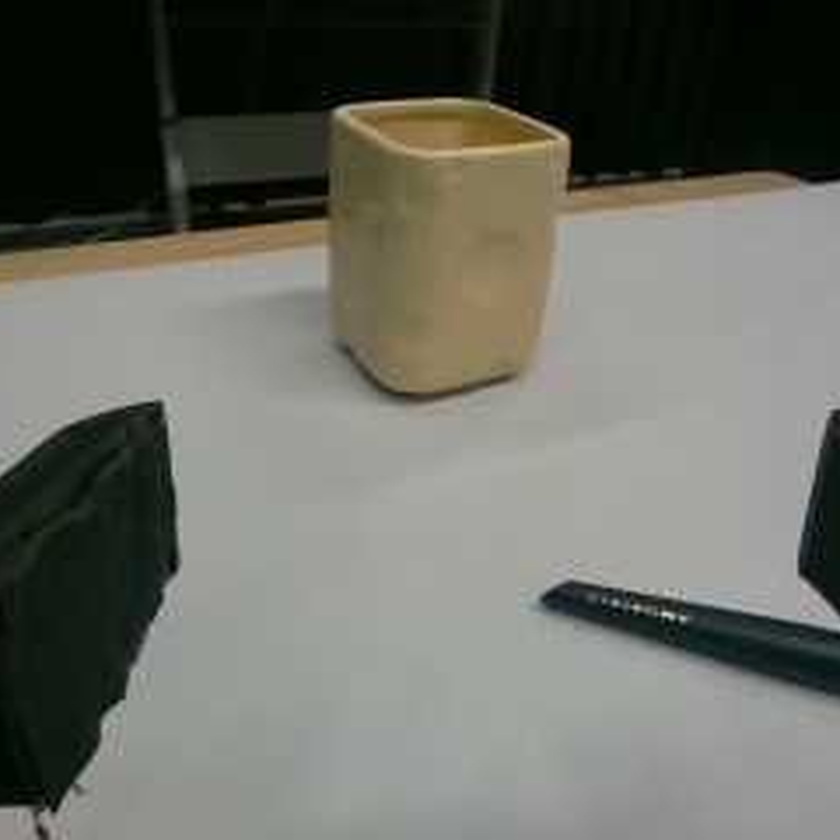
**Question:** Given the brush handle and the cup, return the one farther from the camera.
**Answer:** the cup

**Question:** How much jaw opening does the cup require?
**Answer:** 99mm

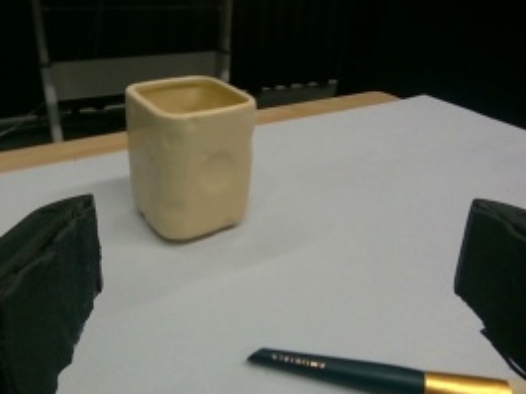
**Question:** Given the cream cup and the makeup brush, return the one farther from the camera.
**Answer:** the cream cup

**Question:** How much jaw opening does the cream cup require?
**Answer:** 98mm

